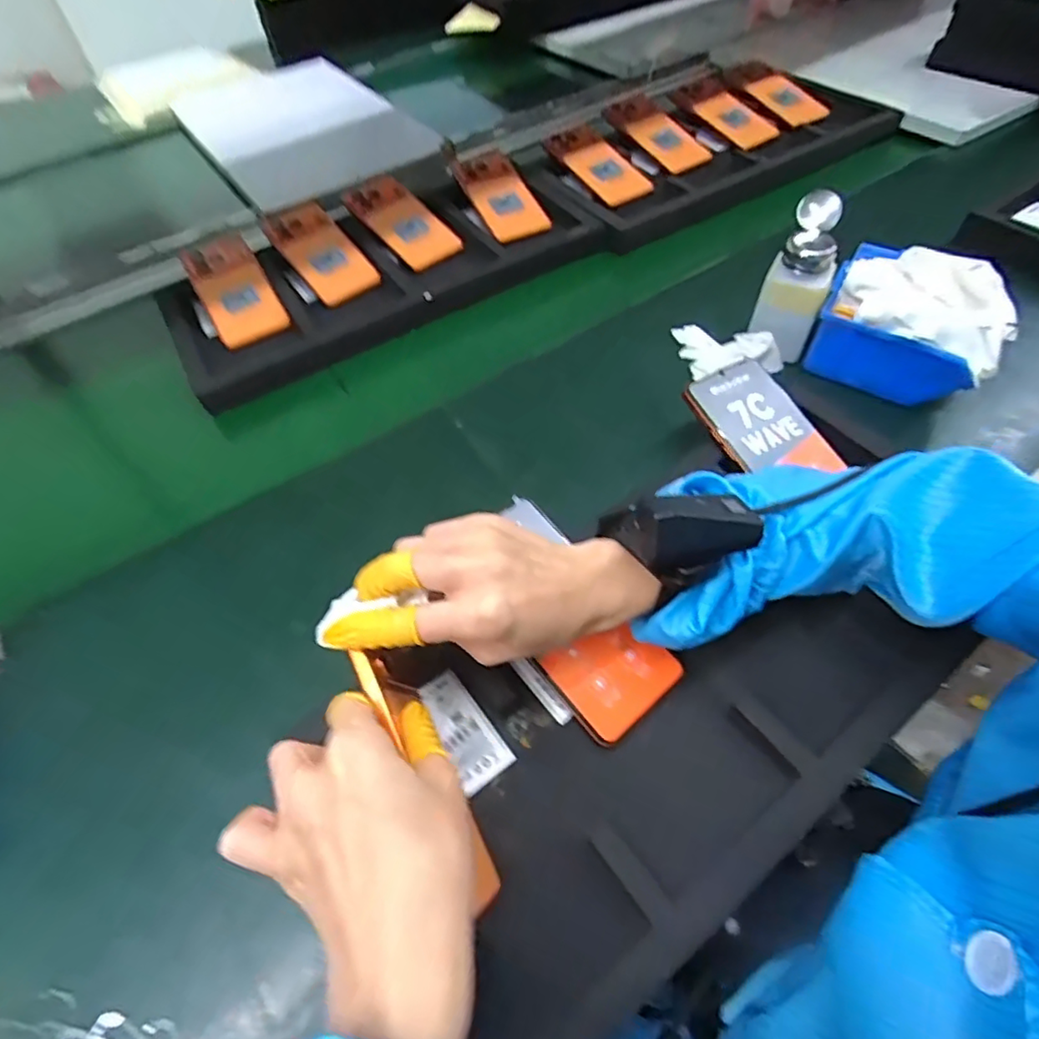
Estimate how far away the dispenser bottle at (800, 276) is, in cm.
52.3
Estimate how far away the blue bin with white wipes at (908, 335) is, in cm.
51.8
